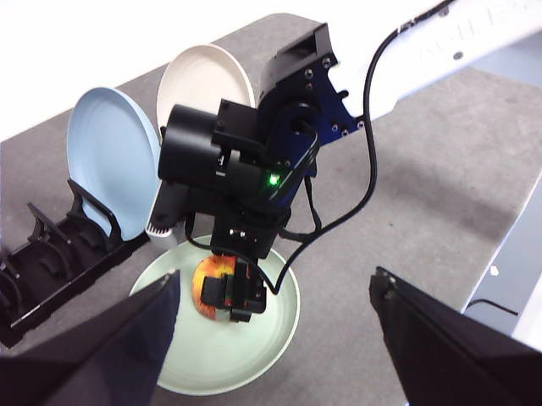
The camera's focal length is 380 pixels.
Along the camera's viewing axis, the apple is 434mm out.
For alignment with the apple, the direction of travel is left.
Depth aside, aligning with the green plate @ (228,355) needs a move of 54mm to the left and 229mm down.
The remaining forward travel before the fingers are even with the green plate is 227mm.
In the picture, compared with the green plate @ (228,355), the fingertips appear higher.
